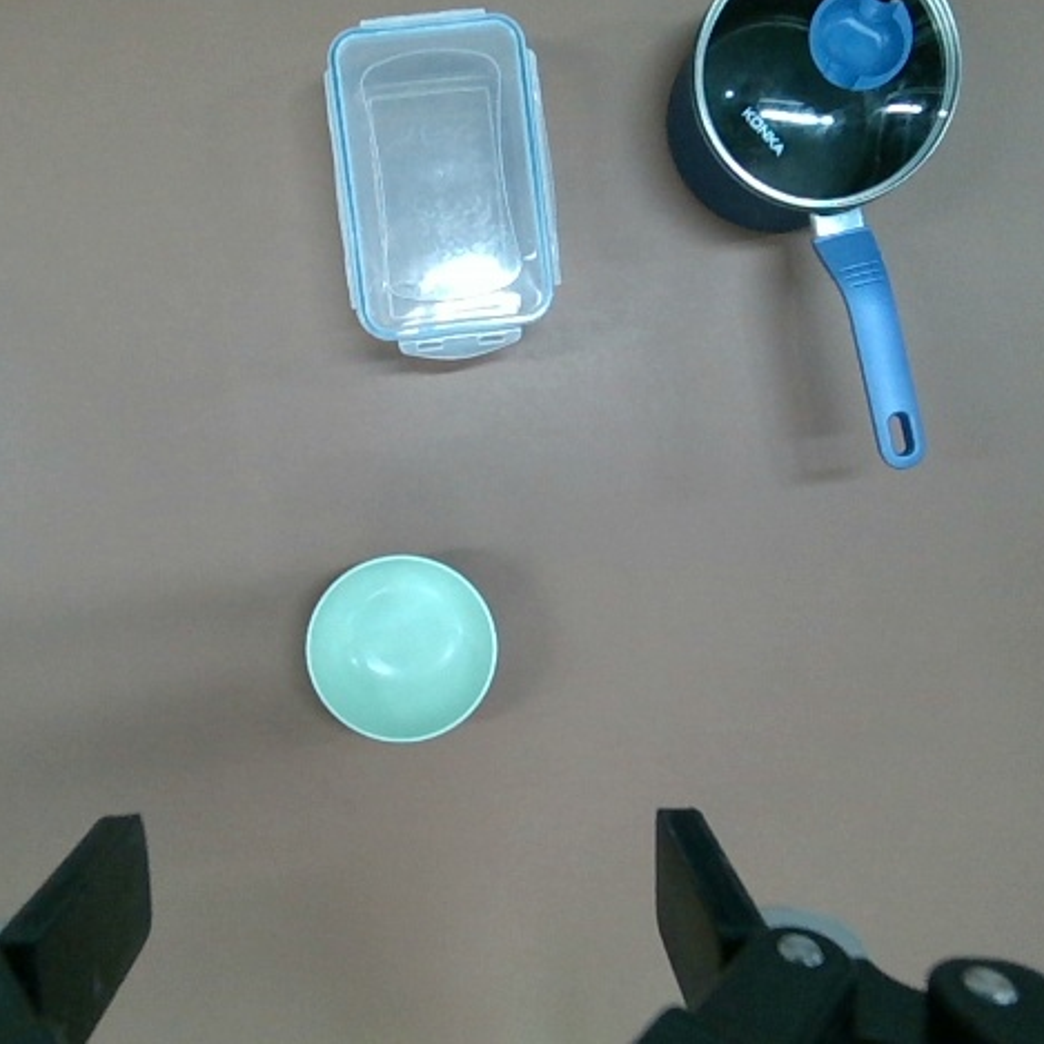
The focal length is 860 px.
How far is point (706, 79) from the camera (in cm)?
55.8
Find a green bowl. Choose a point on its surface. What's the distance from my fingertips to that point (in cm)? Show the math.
Where the fingertips would meet: pixel (403, 826), depth ≈ 16.4 cm
Green bowl: pixel (401, 642), depth ≈ 64.7 cm
Forward = object depth - fingertip depth = 64.7 - 16.4 = 48.3 cm
Right of the fingertips ≈ -3.3 cm
Down from the fingertips ≈ 3.7 cm
Distance = √(forward² + right² + down²) = √(48.3² + (-3.3)² + 3.7²) = 48.6 cm
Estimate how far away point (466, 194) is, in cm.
57.5
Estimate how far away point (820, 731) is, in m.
0.661
